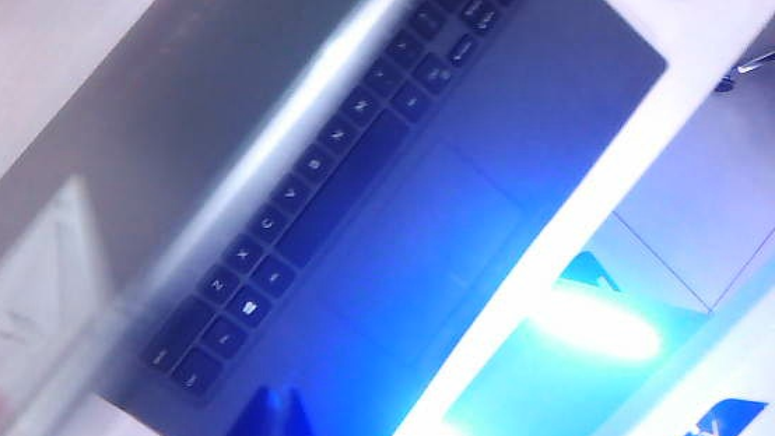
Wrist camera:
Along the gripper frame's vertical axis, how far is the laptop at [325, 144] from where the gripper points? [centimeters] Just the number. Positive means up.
-6.9
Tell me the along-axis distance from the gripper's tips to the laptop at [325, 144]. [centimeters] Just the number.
21.7
